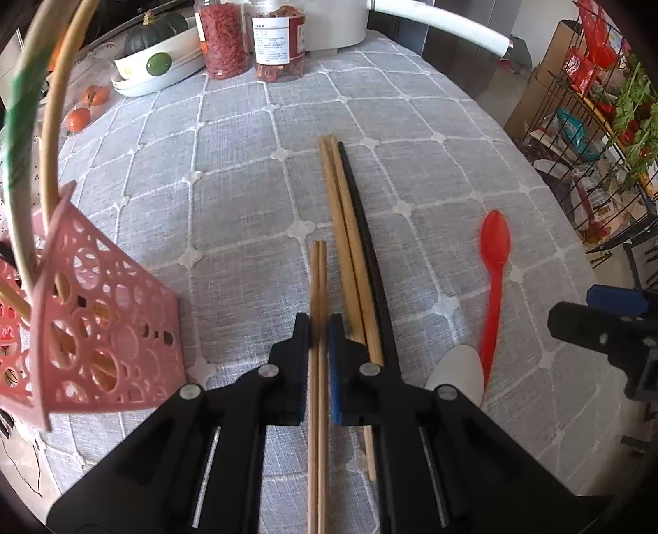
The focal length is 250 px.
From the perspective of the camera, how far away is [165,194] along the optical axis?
165mm

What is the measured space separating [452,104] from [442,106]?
19 mm

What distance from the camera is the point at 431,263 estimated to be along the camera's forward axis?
14.6cm

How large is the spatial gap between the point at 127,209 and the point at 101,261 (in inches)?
4.89

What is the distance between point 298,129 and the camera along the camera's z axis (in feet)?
0.635

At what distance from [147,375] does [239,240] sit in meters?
0.096

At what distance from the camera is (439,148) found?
189 mm

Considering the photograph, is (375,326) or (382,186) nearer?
(375,326)

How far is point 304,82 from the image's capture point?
228 millimetres

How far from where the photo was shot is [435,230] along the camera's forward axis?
0.155 metres

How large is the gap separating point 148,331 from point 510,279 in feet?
0.717

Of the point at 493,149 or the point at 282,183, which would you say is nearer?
the point at 282,183

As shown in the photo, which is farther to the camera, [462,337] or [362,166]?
[362,166]

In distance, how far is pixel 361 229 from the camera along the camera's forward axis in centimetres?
15.2

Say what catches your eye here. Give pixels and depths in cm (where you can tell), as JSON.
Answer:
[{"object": "white spoon", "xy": [456, 371], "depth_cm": 11.7}, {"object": "red plastic spoon", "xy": [493, 263], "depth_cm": 14.0}, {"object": "pink perforated holder", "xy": [103, 328]}, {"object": "black chopstick", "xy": [367, 233], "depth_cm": 15.1}, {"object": "squash", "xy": [152, 35]}]

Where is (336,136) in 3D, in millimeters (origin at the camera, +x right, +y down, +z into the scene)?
(15, -100, 190)

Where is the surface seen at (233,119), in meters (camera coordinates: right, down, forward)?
(-0.078, -0.129, 0.200)

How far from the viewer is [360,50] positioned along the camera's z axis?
0.271 metres
